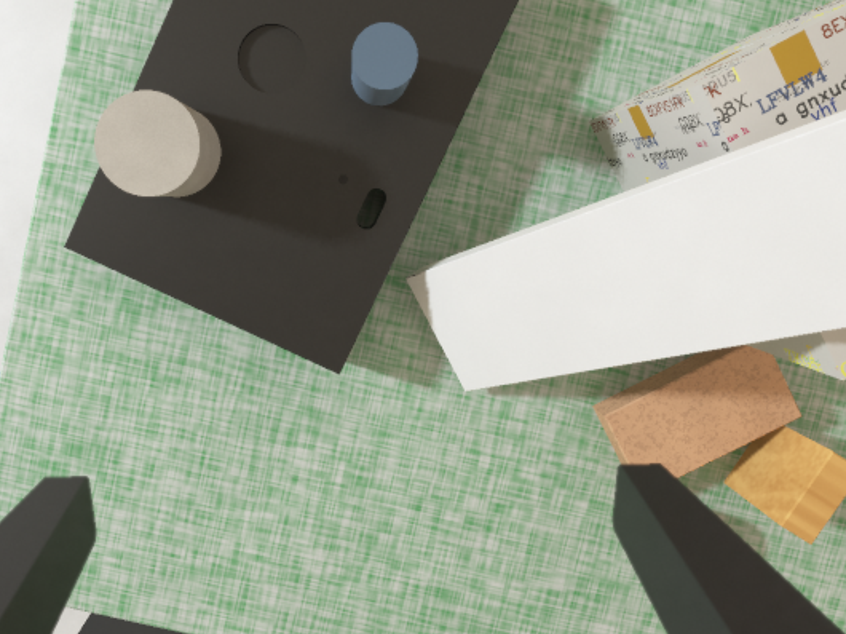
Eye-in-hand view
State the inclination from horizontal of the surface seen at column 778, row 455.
90°.

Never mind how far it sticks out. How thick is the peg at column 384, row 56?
0.027 metres.

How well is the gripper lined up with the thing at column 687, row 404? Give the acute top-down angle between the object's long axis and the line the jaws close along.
26°.

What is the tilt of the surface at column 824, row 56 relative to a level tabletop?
0°.

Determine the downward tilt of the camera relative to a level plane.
80°.

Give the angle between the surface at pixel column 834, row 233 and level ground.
49°.

